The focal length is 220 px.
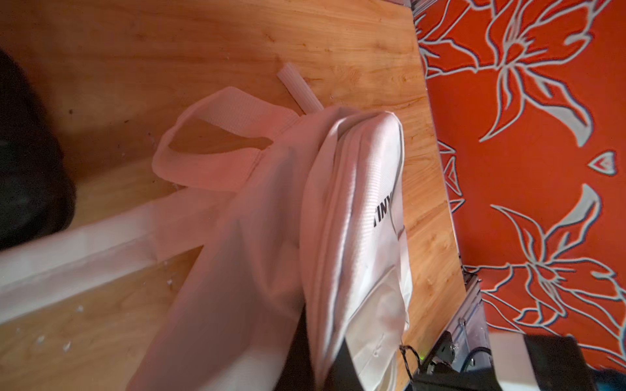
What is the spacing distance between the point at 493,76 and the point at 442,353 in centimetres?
60.4

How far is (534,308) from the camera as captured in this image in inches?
22.42

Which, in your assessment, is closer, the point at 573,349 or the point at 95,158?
the point at 573,349

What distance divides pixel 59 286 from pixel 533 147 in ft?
2.525

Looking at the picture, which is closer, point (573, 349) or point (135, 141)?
point (573, 349)

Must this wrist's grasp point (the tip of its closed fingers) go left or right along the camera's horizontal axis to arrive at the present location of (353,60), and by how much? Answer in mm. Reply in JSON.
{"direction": "right", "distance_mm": 65}

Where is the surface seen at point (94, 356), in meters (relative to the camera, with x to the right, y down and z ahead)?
(-0.196, 0.138, 0.192)

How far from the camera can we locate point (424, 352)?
47.7 cm

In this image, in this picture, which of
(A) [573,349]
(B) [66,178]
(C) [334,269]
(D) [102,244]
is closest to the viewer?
(C) [334,269]

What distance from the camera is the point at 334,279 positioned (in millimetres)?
76

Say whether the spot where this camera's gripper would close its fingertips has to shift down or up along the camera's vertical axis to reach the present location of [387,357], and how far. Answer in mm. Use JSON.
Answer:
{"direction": "down", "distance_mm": 122}

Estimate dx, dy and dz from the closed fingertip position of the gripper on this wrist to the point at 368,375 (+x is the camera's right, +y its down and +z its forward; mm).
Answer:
(53, 128, 129)

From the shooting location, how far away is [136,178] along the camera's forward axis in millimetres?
215

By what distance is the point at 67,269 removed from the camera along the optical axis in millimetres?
185

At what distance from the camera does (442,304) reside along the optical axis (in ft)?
1.733

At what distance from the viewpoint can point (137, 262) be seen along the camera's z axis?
0.695ft

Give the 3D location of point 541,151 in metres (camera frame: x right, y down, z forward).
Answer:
(0.485, -0.074, 0.475)

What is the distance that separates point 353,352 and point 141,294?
21.5 cm

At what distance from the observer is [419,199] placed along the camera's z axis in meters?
0.497

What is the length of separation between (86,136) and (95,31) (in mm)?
93

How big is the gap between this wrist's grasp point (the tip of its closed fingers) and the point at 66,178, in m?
0.217

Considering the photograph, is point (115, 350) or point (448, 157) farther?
point (448, 157)

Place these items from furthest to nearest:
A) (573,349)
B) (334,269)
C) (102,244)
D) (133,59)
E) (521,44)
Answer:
(521,44) > (133,59) > (102,244) > (573,349) > (334,269)

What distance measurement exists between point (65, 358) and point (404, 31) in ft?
2.268

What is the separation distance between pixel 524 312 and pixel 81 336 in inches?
34.66

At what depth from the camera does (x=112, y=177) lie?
205 millimetres

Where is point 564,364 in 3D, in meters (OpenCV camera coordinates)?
(0.145, 0.098, 0.129)
